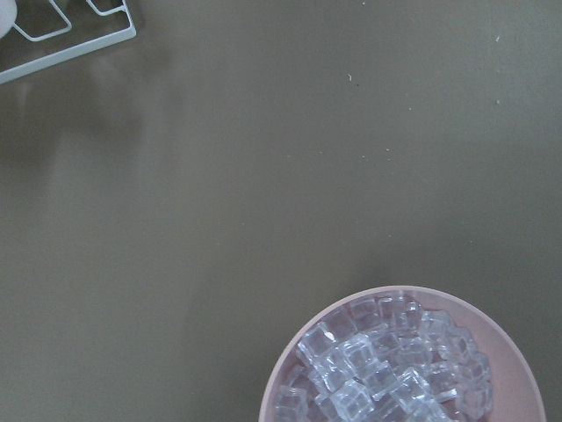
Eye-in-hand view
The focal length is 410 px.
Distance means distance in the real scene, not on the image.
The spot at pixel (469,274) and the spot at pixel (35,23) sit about 500 millimetres from each other.
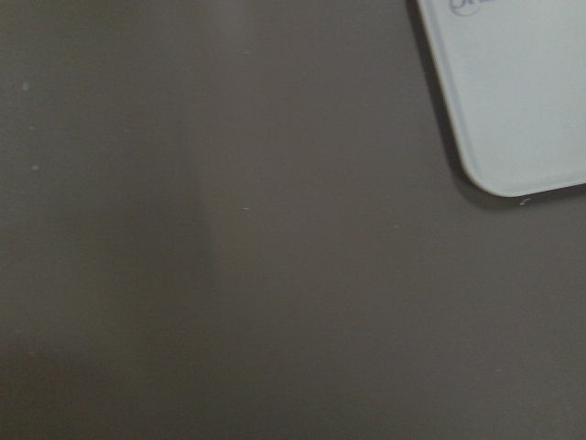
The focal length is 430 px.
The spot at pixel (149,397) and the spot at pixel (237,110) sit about 236 millimetres from each other.
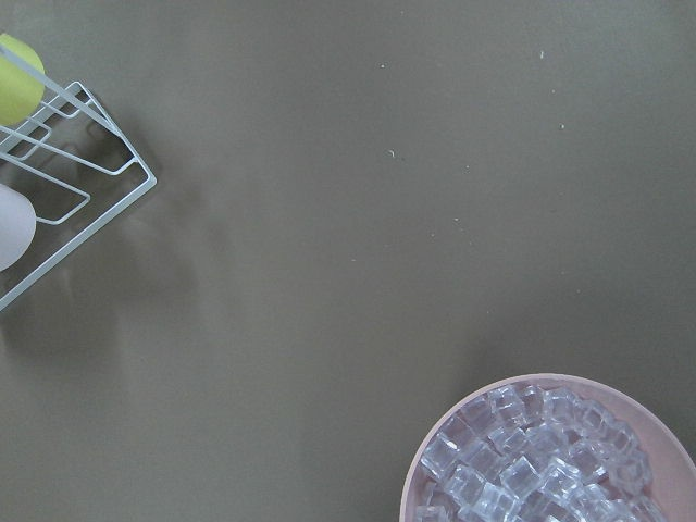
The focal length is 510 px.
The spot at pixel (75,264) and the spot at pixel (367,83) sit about 325 millimetres from each other.
